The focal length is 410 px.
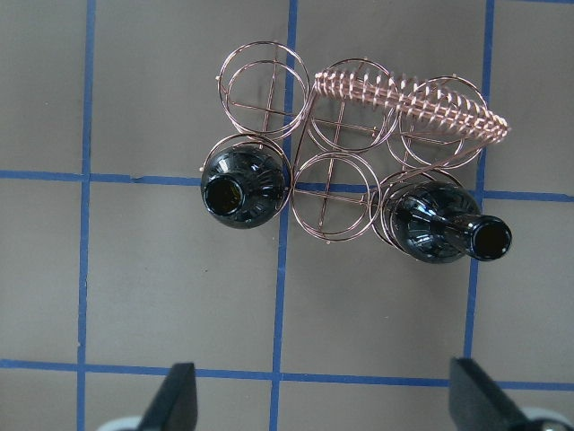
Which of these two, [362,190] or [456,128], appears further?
[362,190]

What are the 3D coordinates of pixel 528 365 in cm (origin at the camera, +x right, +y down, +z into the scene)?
(29.7, 19.3, 51.9)

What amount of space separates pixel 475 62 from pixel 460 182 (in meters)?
0.14

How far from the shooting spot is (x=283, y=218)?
50.8 cm

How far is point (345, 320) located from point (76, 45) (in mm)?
467

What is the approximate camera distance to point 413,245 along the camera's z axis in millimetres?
350

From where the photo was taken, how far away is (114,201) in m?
0.51

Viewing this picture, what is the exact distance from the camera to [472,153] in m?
0.51

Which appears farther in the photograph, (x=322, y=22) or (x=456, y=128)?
(x=322, y=22)

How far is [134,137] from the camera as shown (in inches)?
19.78

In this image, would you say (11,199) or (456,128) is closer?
(456,128)

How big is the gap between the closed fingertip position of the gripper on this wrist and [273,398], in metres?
0.40

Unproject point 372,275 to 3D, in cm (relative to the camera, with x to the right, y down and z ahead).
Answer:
(9.9, 7.7, 51.2)

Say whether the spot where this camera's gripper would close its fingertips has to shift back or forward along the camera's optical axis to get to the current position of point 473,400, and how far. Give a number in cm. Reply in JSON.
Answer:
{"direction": "back", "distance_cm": 3.3}

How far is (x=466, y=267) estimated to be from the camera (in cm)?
51.2

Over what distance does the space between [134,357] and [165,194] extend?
209 mm

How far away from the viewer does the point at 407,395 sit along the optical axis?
0.52m

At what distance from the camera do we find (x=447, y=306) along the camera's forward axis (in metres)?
0.52

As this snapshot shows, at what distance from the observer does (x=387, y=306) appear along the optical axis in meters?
0.51

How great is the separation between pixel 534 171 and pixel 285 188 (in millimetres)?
324

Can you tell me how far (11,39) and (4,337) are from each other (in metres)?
0.37

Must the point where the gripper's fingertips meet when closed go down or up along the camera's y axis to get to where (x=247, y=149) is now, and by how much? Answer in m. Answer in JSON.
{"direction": "up", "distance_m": 0.114}

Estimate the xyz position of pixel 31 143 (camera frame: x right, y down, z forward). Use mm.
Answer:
(-317, -85, 502)

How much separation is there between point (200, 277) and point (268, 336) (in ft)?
0.37

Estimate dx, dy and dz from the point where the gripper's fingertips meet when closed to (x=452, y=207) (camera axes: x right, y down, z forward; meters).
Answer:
(0.115, -0.064, 0.167)
